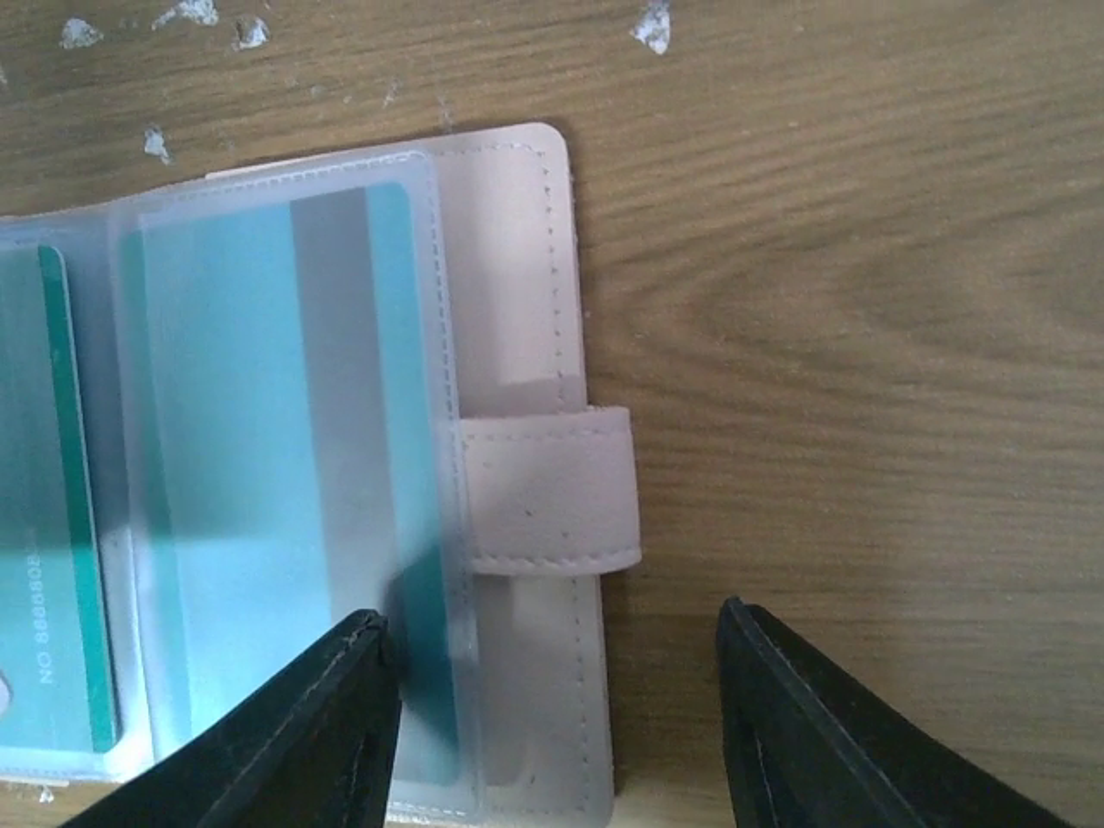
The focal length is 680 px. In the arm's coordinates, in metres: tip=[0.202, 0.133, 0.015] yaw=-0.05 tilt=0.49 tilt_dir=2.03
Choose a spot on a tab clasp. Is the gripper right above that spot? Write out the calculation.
Tab clasp: at (544, 492)
Spot straight below the gripper: (562, 642)
Offset right in the image ~ -0.001 m
Offset up in the image ~ 0.022 m
Image right, in the arm's axes = (cos(yaw), sin(yaw)) = (cos(-0.05), sin(-0.05)) = (0.999, -0.050)
Image up, in the arm's axes = (-sin(yaw), cos(yaw)) = (0.050, 0.999)
Move = offset right * image right + offset up * image up = -0.001 * (0.999, -0.050) + 0.022 * (0.050, 0.999) = (0.000, 0.022) m
Target = tip + move = (0.202, 0.133) + (0.000, 0.022) = (0.202, 0.155) m
Distance to move = sqrt(0.000**2 + 0.022**2) = 0.022 m
Lined up (within 0.02 m)? 0.022 >= 0.02, so no
